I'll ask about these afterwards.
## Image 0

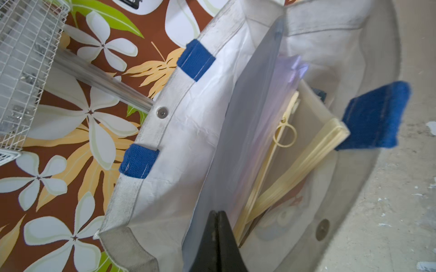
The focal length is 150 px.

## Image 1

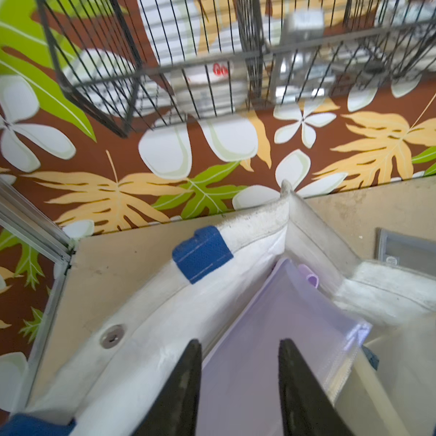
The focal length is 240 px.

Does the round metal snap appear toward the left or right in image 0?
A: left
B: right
B

